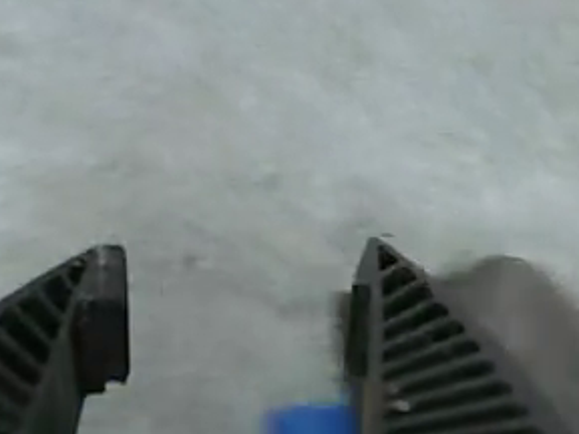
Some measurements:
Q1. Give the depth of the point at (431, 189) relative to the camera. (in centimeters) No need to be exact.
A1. That's 30 centimeters.

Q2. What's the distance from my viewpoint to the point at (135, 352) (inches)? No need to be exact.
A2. That's 9 inches.

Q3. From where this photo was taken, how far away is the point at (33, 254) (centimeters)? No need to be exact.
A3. 22 centimeters.

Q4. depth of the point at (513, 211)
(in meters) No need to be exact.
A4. The camera is 0.32 meters from the point at (513, 211).

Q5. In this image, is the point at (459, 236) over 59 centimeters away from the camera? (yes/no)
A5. no

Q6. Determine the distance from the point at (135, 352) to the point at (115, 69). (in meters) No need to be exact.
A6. Around 0.08 meters.

